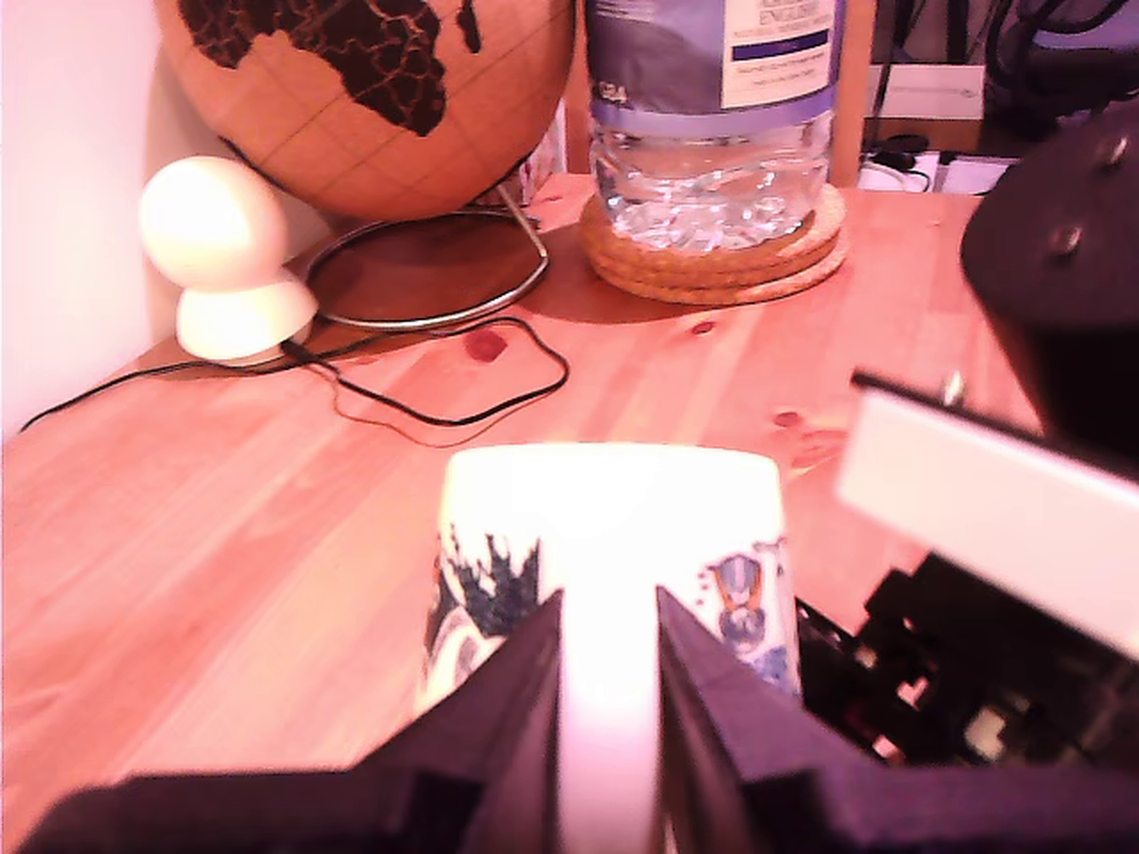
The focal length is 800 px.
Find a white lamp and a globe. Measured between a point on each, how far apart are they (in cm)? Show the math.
White lamp: pixel (225, 249), depth ~ 46.7 cm
Globe: pixel (372, 88), depth ~ 42.6 cm
Offset in the image plane ~ 12.2 cm
Depth offset = 46.7 - 42.6 = 4.1 cm
Distance = sqrt(offset in the image plane**2 + depth offset**2) = sqrt(12.2**2 + 4.1**2) = 12.9 cm
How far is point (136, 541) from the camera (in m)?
0.386
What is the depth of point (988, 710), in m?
0.177
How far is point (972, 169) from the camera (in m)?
2.191
